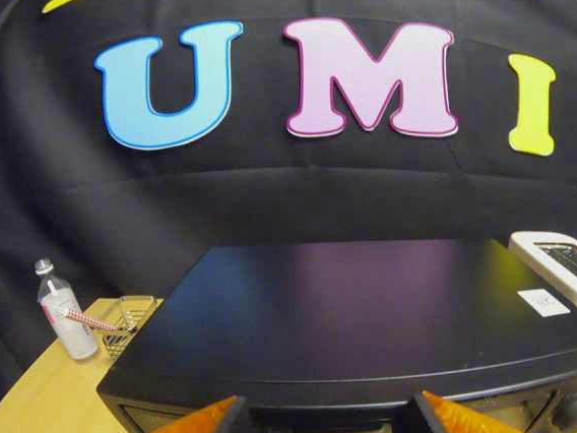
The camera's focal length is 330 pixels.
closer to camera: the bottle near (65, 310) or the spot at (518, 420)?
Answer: The spot at (518, 420)
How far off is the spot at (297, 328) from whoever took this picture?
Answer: 18.6 centimeters
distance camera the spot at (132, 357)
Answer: 16.8 centimeters
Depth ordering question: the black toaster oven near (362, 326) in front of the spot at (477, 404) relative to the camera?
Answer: No
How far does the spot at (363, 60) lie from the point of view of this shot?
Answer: 57.2 centimeters
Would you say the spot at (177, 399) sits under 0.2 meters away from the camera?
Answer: Yes
